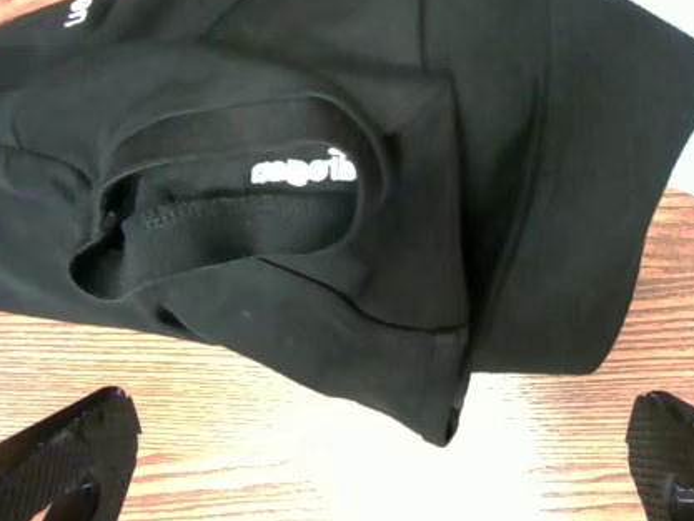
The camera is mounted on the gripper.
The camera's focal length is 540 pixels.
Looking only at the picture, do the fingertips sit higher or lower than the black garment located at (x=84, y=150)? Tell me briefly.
In the picture, the fingertips appear lower than the black garment located at (x=84, y=150).
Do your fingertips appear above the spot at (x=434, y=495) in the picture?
Yes.
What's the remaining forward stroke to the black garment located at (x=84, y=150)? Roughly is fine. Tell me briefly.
Approx. 15 cm.
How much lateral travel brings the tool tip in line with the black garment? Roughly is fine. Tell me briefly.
13 cm to the left, approximately.
